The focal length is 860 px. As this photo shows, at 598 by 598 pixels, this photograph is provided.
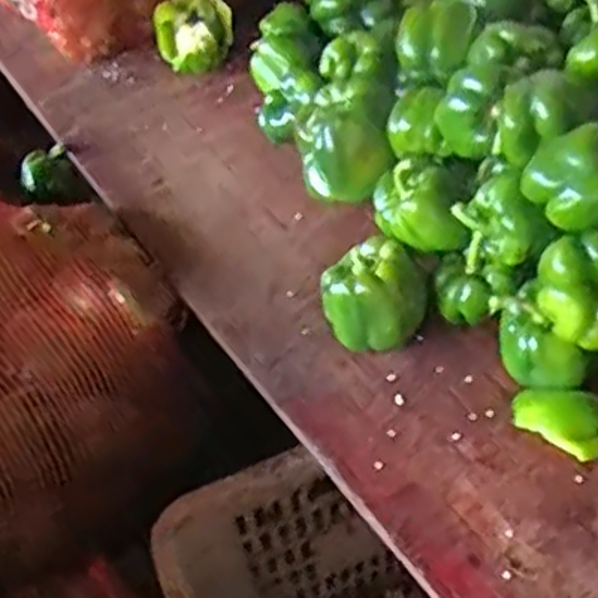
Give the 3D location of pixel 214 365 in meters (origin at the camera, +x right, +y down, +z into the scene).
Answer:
(-0.073, 0.058, 0.750)

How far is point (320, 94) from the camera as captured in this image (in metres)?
0.794

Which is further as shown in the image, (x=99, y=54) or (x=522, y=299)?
(x=99, y=54)

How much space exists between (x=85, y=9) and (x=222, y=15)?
0.149 meters

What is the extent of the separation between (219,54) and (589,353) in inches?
23.37

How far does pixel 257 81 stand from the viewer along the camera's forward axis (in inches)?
34.94

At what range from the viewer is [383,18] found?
3.044 feet

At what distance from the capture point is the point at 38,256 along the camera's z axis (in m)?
0.780

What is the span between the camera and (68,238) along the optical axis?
2.607 ft

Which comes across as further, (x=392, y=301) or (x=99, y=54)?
(x=99, y=54)

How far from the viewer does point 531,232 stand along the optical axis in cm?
59.8

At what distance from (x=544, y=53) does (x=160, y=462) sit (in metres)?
0.461

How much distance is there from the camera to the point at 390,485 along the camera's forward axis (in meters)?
0.593

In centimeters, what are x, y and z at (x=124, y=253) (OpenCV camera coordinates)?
(-15.6, -4.1, 77.6)

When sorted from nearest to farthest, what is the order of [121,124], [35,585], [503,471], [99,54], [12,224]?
[503,471], [35,585], [12,224], [121,124], [99,54]

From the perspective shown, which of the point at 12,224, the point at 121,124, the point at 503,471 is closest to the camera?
the point at 503,471

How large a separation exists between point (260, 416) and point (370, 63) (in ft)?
1.177

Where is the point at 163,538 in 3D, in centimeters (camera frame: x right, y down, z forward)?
(-10.2, 18.2, 65.6)

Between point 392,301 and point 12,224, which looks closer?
point 392,301

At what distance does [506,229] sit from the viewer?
24.01 inches

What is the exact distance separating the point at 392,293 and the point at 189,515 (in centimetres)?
23.0

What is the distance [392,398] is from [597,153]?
0.744 ft

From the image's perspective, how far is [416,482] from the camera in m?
0.592
